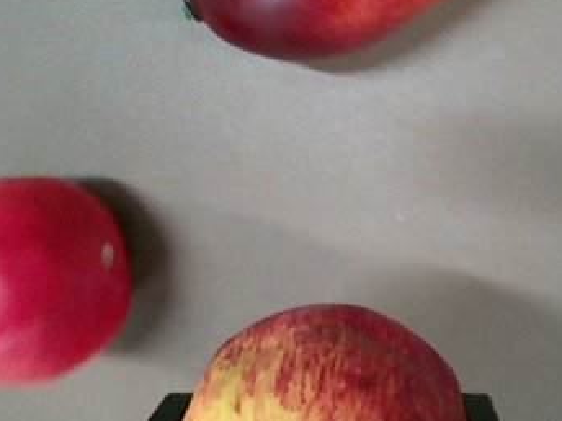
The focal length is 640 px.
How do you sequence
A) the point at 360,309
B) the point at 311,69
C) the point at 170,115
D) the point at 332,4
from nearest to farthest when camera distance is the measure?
the point at 360,309 < the point at 332,4 < the point at 311,69 < the point at 170,115

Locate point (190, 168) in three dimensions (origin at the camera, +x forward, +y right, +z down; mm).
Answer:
(254, -35, -16)

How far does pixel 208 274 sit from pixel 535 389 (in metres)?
0.132

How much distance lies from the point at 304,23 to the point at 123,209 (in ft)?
0.393

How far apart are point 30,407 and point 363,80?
20.8 centimetres

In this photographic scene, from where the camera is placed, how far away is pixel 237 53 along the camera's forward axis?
0.242 metres

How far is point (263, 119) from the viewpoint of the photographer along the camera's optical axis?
0.792 ft

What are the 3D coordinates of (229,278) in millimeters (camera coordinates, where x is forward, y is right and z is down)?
(255, -20, 27)

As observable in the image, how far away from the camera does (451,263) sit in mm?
224

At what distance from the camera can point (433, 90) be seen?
0.718 feet

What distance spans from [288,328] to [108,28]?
0.574 ft

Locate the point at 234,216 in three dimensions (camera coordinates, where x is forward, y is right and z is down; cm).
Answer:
(25.0, -1.7, 0.2)

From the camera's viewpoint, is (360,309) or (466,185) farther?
(466,185)

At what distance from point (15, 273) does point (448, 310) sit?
146mm

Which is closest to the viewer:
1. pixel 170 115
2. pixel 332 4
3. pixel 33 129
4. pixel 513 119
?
pixel 332 4

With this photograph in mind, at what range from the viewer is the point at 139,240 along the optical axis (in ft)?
0.873

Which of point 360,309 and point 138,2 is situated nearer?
point 360,309

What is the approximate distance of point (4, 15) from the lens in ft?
0.900

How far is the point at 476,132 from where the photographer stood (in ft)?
0.707

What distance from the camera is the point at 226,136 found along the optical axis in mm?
247

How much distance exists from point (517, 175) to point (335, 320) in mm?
115

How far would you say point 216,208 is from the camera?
0.829 ft

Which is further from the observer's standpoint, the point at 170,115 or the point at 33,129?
the point at 33,129
